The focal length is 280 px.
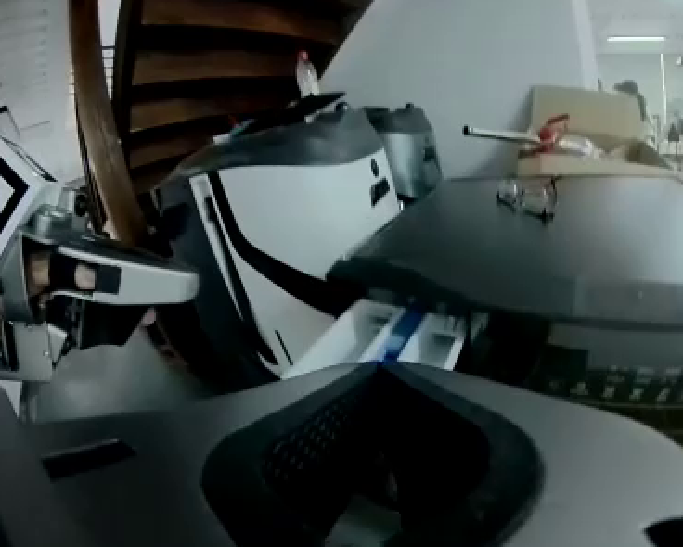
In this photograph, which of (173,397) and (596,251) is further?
(173,397)

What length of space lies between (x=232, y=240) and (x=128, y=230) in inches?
37.42

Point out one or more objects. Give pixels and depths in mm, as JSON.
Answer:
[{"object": "drawer", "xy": [403, 338], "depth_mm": 326}]

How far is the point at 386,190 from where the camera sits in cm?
79.5

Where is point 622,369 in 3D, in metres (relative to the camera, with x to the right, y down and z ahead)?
(0.250, 0.104, 0.182)

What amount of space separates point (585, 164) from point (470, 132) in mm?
395

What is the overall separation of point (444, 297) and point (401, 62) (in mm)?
1680

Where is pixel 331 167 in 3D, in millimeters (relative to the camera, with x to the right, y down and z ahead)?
(-26, -227, 578)

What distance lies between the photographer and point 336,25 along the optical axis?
1.34 m

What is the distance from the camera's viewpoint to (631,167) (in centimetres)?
52.9

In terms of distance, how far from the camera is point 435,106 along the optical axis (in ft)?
4.62

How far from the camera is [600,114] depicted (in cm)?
87.9

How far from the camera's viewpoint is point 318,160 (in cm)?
56.6

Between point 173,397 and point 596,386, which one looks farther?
point 173,397

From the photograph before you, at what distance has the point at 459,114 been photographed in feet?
4.47

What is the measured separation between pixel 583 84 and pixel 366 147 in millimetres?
1386

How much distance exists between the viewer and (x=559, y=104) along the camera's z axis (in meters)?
0.99

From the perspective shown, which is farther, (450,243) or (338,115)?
(338,115)
